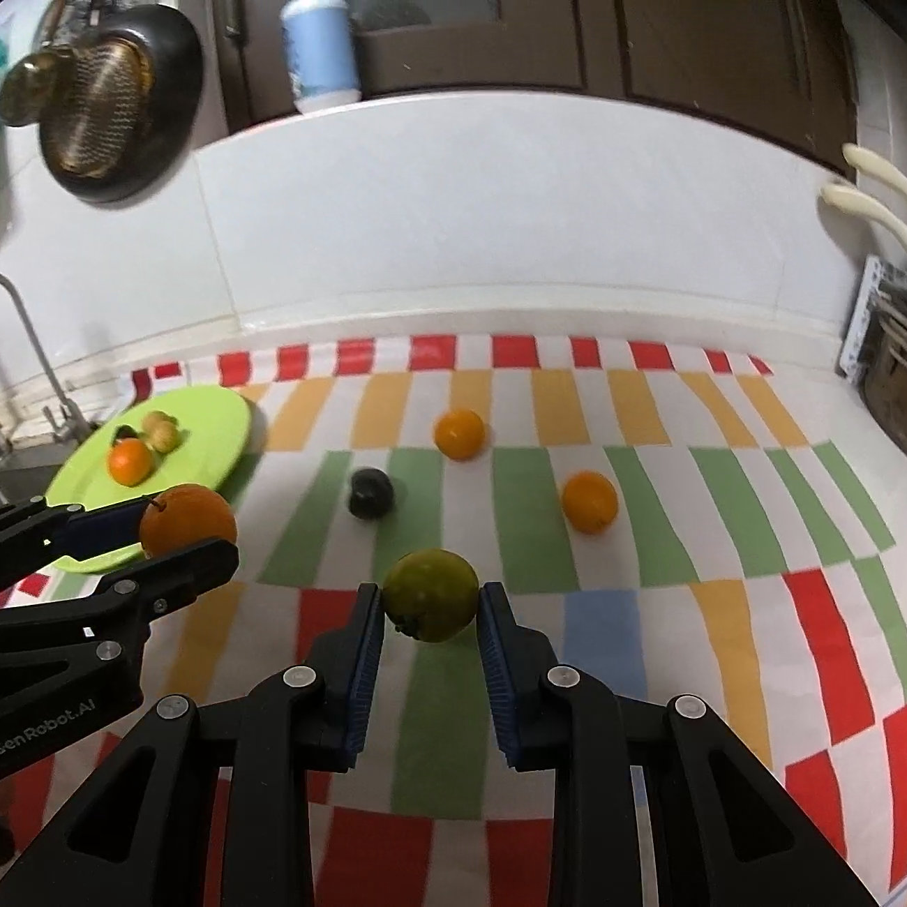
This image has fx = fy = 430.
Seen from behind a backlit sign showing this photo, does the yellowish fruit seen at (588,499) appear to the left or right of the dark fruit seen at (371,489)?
left
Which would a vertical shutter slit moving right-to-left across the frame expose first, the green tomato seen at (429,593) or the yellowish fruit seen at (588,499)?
the yellowish fruit
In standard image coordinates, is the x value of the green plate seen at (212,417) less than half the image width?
yes
